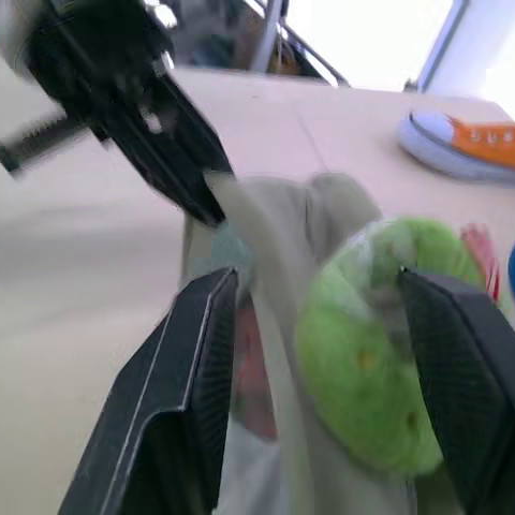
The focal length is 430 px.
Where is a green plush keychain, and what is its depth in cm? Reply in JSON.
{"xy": [355, 358], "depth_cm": 9.9}
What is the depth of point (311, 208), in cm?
15.8
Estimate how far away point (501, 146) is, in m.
0.509
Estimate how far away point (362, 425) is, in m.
0.096
